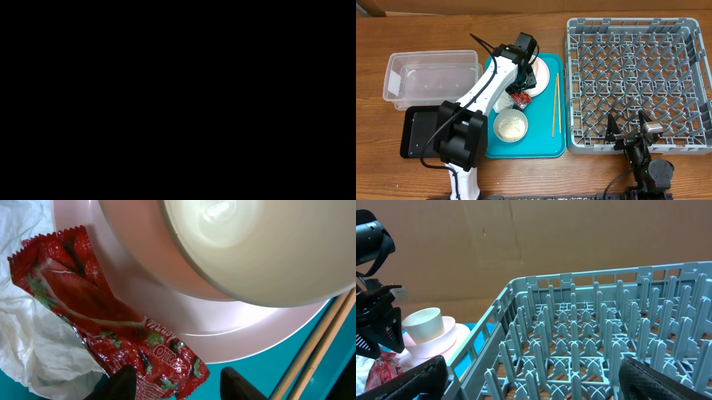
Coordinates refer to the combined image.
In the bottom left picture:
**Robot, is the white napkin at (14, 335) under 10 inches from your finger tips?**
yes

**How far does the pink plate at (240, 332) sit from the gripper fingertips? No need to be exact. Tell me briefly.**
Distance is 3 inches.

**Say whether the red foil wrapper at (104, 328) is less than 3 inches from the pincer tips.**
yes

